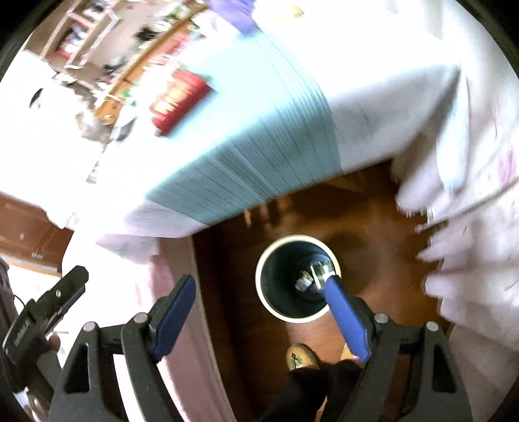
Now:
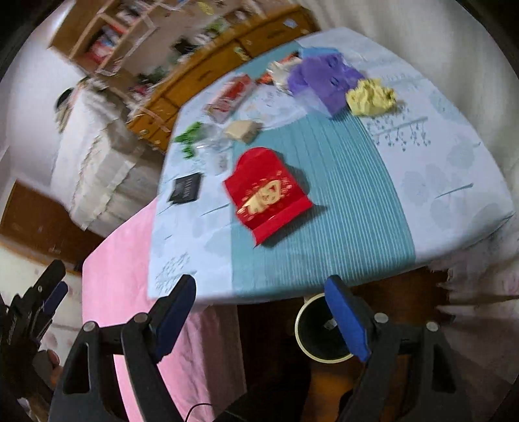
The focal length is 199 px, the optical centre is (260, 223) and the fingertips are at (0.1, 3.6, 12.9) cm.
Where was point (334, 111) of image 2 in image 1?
[242, 28]
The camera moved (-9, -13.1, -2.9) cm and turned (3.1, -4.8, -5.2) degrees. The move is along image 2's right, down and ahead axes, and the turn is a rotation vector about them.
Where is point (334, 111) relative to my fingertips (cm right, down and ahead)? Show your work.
In image 1: (242, 28)
Lens distortion: too large to triangulate
Depth by eye: about 24.0 cm
Right of the camera: about 10.8 cm
Down from the camera: about -16.1 cm
From the fingertips = (right, down, depth) - fingertips = (10.8, -16.1, 24.0) - (0.1, 3.6, 12.9) = (10.7, -19.7, 11.1) cm
Between the fingers? no
